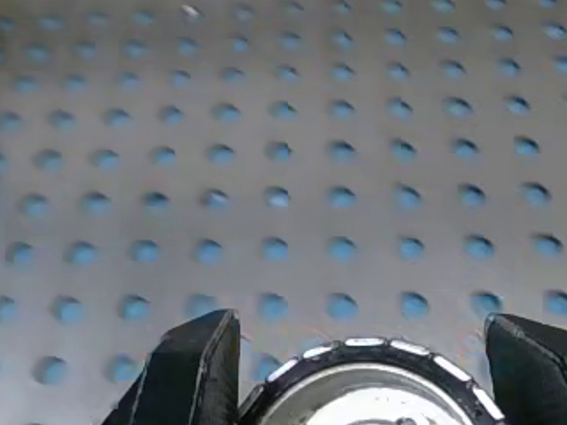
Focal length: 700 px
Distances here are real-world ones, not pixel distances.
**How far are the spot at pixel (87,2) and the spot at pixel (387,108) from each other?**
4.2 inches

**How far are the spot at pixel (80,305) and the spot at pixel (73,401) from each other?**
0.9 inches

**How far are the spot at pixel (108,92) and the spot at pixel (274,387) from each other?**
5.3 inches

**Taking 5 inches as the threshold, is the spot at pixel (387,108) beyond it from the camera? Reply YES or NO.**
YES

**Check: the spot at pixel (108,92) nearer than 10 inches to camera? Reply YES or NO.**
YES

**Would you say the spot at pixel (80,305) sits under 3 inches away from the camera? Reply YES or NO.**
NO

